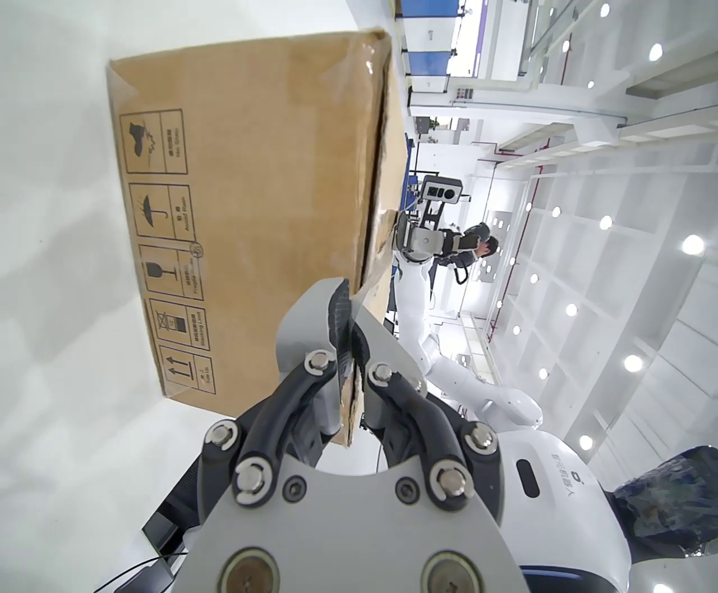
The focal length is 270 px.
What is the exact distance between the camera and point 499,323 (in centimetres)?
812.3

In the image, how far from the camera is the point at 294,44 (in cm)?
11.8

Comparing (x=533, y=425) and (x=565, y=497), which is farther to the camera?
(x=533, y=425)

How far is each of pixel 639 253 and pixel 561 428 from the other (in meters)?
3.931

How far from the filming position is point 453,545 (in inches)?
2.05

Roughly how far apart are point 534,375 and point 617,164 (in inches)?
198.69

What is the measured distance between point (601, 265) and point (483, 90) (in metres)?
4.959

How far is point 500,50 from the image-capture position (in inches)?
239.27

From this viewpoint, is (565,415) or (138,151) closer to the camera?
(138,151)

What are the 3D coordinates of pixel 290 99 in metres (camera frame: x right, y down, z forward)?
(-0.029, -0.099, 0.127)

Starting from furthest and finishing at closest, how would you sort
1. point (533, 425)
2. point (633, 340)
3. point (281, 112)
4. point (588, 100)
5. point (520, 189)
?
1. point (520, 189)
2. point (588, 100)
3. point (633, 340)
4. point (533, 425)
5. point (281, 112)

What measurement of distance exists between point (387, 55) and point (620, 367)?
6.861 m

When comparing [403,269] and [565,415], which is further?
[565,415]

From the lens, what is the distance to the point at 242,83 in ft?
0.423

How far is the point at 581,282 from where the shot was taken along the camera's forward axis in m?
5.678

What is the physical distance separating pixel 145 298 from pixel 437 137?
372.92 inches

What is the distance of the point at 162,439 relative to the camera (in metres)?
0.228

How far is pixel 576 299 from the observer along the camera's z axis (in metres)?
5.725

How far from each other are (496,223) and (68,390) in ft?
30.044

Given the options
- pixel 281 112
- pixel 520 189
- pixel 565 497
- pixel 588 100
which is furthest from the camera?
pixel 520 189

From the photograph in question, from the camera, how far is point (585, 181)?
590.8cm

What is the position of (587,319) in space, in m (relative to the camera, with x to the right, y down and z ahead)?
(5.023, 0.331, 5.442)

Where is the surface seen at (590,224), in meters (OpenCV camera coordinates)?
(5.295, -1.735, 5.607)
